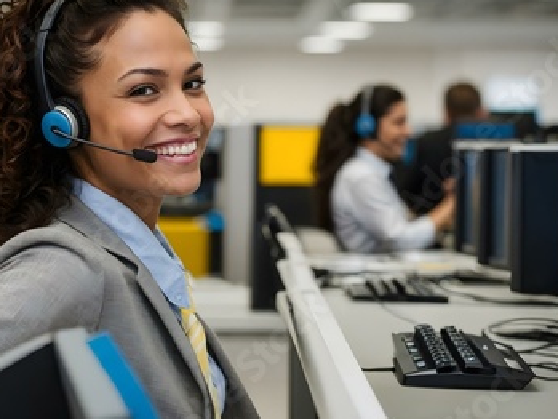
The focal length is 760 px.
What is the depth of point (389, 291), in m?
1.784
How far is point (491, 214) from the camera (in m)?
1.929
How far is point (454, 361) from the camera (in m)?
1.141
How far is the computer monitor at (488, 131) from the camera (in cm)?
307.6
